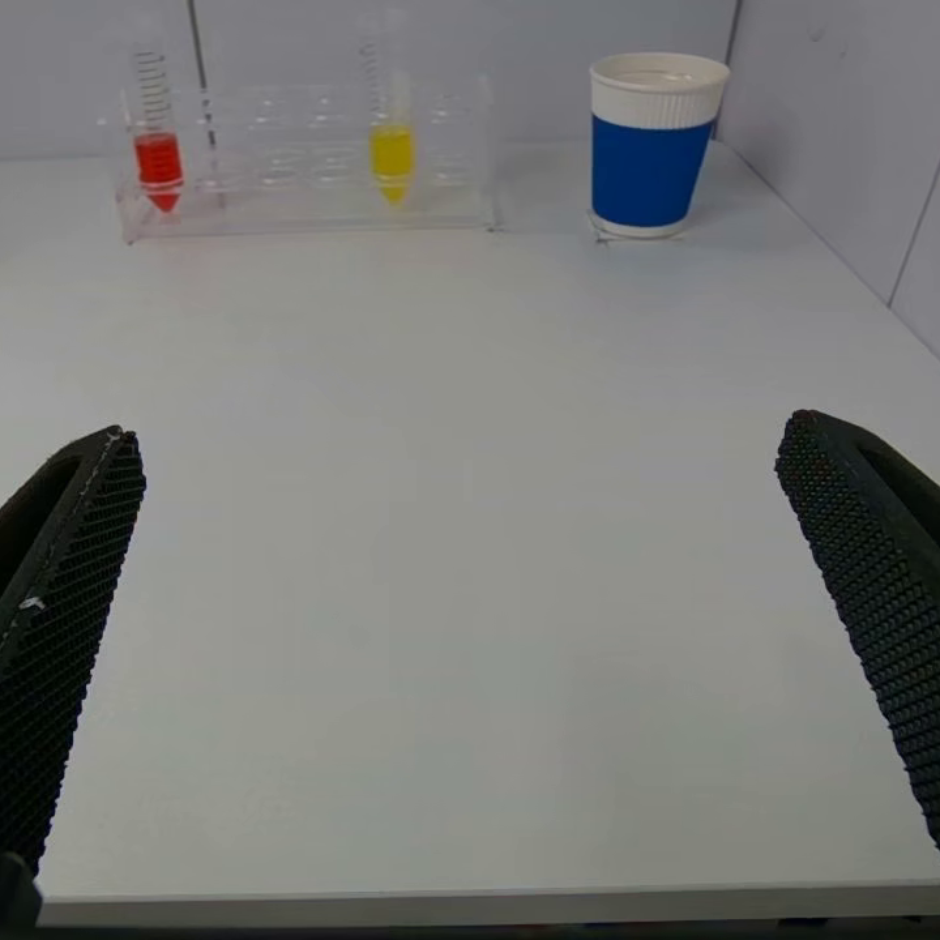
> 2 inches of clearance, enough for the cup at column 658, row 89? (Y/N)
N
> Guess how far the cup at column 658, row 89 is from the lens.
18.0 inches
> What is the longest dimension of the cup at column 658, row 89?
4.4 inches
